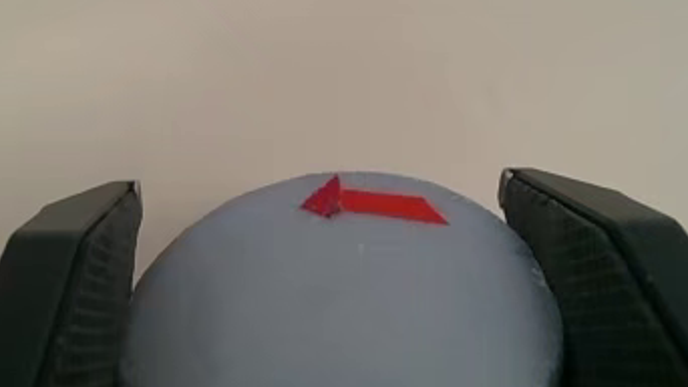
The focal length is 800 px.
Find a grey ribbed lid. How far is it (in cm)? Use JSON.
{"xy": [338, 379], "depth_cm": 7.2}
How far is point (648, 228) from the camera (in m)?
0.073
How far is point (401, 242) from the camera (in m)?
0.085
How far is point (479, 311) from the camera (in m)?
0.079
